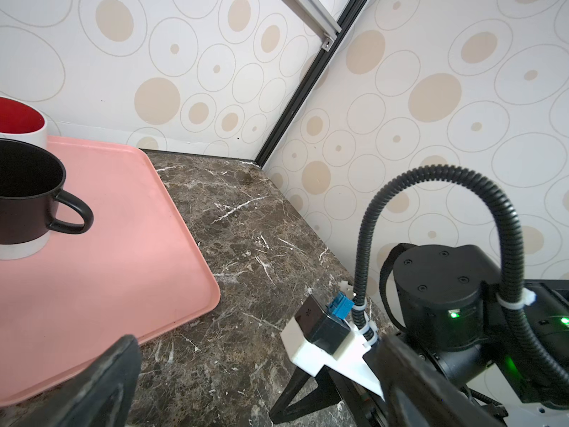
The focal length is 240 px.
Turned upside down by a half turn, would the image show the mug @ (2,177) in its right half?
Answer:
yes
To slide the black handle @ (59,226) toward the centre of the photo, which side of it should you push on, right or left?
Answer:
left
